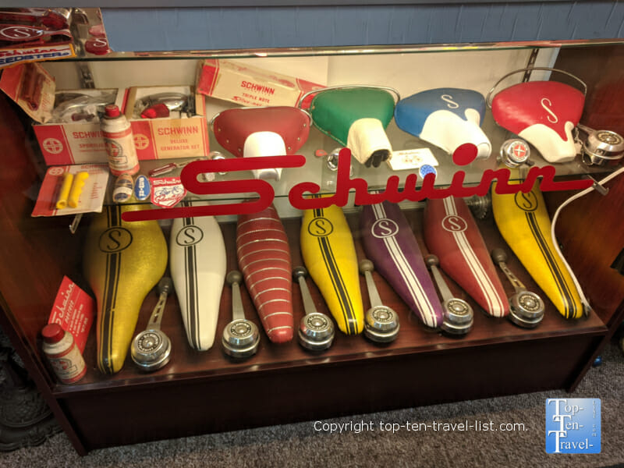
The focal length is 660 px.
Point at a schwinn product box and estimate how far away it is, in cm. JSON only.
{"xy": [249, 83], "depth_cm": 152.2}
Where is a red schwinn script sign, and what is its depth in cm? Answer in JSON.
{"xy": [340, 191], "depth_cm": 145.5}
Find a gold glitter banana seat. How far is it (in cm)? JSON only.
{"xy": [122, 277], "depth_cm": 166.1}
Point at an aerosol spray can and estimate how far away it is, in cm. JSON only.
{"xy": [118, 142], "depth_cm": 138.4}
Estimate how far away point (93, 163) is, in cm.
146.0
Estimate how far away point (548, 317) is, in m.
1.707
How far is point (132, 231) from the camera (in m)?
1.739
